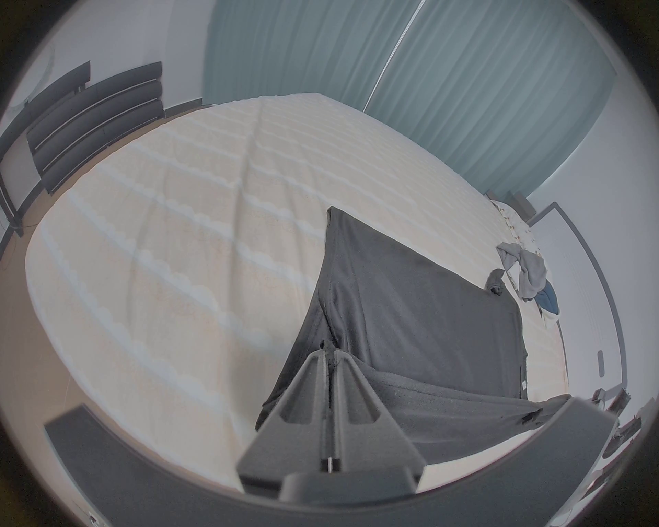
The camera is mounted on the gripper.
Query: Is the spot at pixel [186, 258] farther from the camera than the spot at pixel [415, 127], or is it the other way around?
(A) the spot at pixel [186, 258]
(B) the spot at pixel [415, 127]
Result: (B) the spot at pixel [415, 127]
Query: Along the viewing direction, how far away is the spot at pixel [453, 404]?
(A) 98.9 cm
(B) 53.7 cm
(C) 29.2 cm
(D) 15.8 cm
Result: (D) 15.8 cm
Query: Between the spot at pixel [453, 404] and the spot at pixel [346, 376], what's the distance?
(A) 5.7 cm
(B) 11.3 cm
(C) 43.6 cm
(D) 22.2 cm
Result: (D) 22.2 cm
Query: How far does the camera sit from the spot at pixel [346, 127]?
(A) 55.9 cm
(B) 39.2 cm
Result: (A) 55.9 cm
